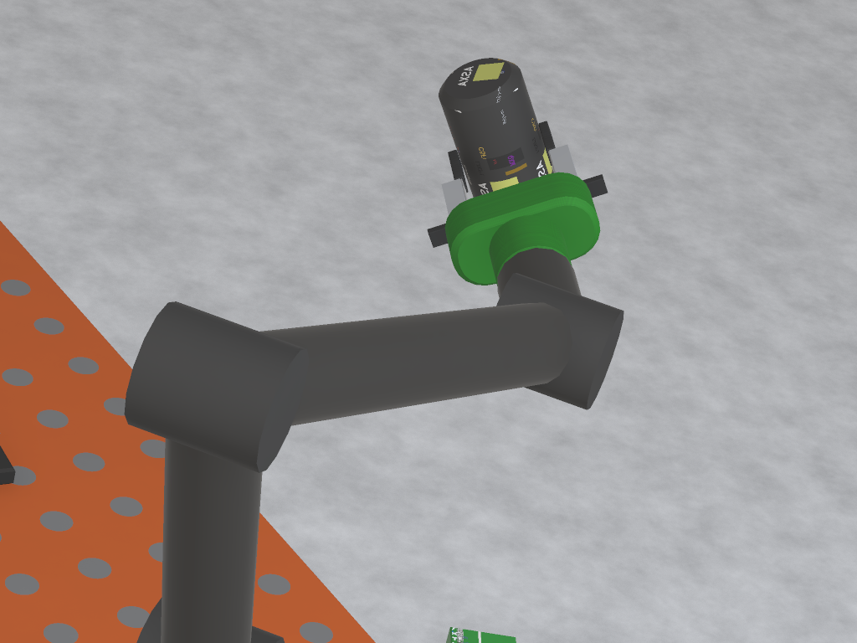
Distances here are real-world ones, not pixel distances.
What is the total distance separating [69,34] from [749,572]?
1.406 m

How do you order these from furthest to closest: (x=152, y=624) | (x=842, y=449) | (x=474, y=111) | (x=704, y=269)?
(x=704, y=269) → (x=842, y=449) → (x=474, y=111) → (x=152, y=624)

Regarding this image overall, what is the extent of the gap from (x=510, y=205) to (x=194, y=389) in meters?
0.545

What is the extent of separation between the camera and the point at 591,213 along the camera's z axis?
79.48 inches

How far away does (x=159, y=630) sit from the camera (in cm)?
174.5

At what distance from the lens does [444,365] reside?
5.684 feet

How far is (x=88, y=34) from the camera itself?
435.3 centimetres

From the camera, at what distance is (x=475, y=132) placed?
6.861 feet

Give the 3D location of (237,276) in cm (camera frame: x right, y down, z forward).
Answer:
(-24.9, -5.8, 386.4)

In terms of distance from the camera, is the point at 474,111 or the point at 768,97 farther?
the point at 768,97

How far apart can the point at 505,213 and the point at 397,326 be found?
1.070ft

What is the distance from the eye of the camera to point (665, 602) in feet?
11.322

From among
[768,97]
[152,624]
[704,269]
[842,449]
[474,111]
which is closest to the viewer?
[152,624]

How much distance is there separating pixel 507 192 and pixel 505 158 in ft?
0.246

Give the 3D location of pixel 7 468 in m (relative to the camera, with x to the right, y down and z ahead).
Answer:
(-0.295, 0.103, 2.079)

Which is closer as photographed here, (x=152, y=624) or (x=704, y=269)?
(x=152, y=624)

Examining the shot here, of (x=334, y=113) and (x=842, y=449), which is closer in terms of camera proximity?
(x=842, y=449)

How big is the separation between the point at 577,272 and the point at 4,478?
6.731 feet

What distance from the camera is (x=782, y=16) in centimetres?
493.5

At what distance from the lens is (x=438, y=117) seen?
436.4cm

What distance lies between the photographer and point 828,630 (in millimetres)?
3471

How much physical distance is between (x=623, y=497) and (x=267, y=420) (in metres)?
2.133

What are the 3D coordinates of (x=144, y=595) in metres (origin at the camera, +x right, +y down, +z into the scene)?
(-0.192, 0.186, 2.013)
